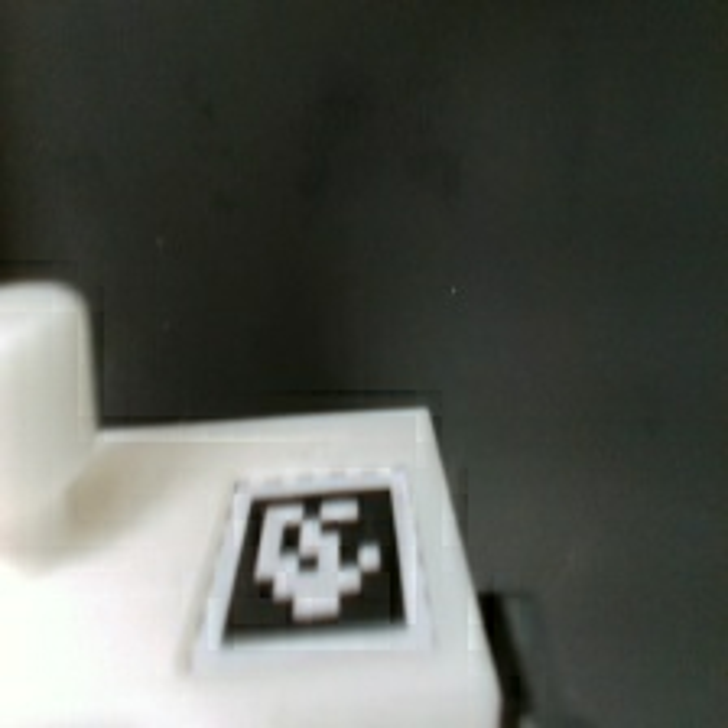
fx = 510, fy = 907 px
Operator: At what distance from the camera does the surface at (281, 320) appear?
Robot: 13.7 cm
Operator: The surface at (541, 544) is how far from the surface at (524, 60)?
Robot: 7.8 cm
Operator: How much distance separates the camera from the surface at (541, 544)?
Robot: 15.3 cm
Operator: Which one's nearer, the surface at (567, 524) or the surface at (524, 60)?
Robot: The surface at (524, 60)
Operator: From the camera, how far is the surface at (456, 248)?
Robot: 13.7 cm
